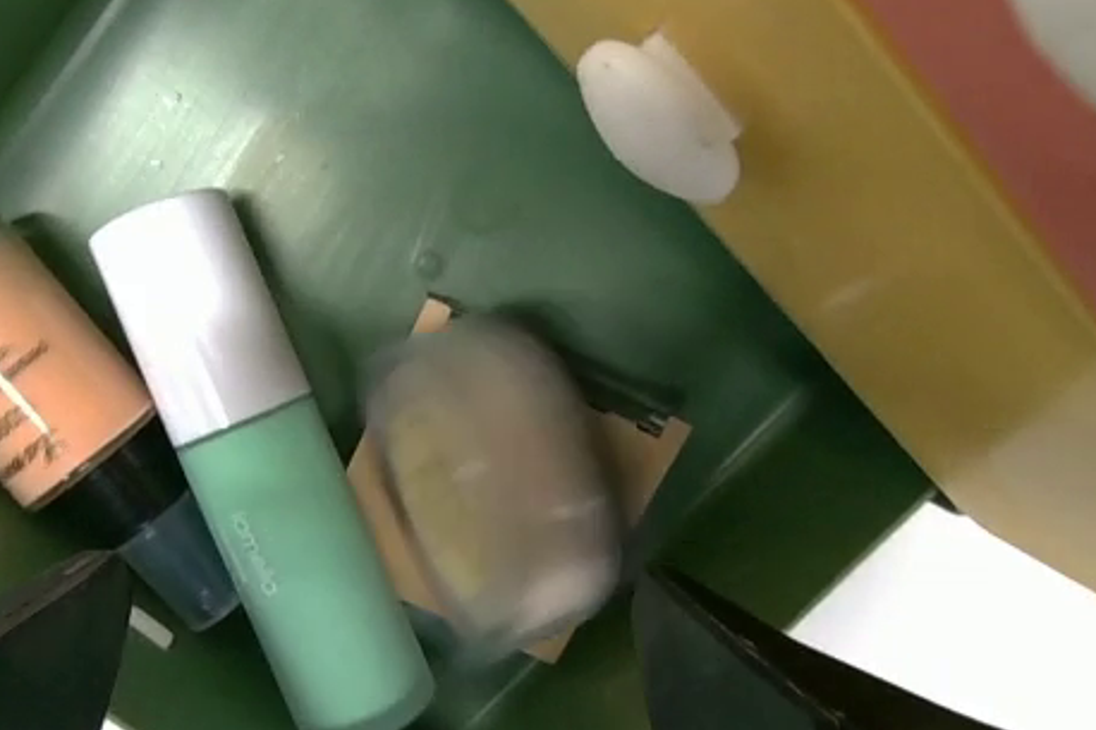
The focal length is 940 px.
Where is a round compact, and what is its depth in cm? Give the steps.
Position in the image: (479, 432)
Edge pixels: (437, 332), (561, 627)
Apparent span = √((561 - 437)² + (627 - 332)²) = 320 px
Physical span ≈ 6.9 cm
Distance = focal length × physical span / apparent span = 940 × 6.9 / 320 = 20.3 cm
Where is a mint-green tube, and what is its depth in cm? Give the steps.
Position in the image: (266, 477)
Edge pixels: (247, 609), (376, 551)
Apparent span = √((376 - 247)² + (609 - 551)²) = 141 px
Physical span ≈ 2.9 cm
Distance = focal length × physical span / apparent span = 940 × 2.9 / 141 = 19.3 cm
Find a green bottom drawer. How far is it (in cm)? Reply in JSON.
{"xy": [288, 49], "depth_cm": 19.9}
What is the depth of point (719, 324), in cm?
21.9
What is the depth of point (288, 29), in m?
0.197
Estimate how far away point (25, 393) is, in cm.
18.2
